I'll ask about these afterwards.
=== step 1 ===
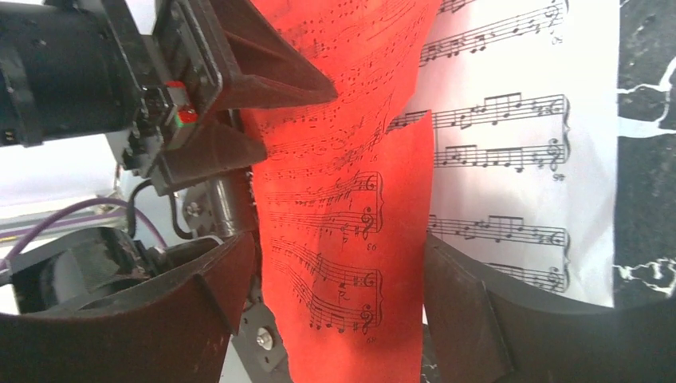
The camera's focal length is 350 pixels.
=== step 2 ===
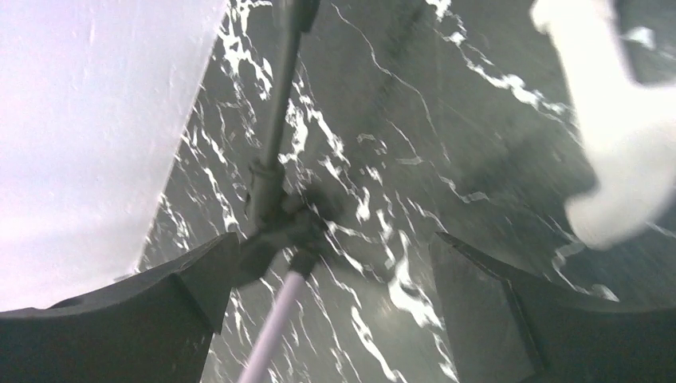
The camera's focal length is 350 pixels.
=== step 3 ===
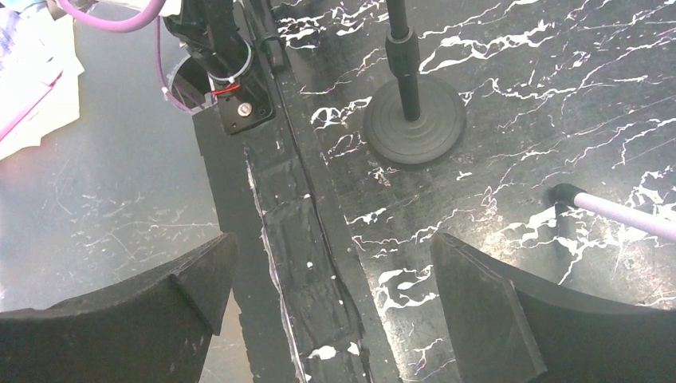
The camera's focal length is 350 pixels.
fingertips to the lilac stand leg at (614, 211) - 24.9 centimeters
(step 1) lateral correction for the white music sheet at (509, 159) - 8.1 centimeters right
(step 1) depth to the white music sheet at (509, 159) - 14.6 centimeters
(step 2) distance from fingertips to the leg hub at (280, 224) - 9.4 centimeters
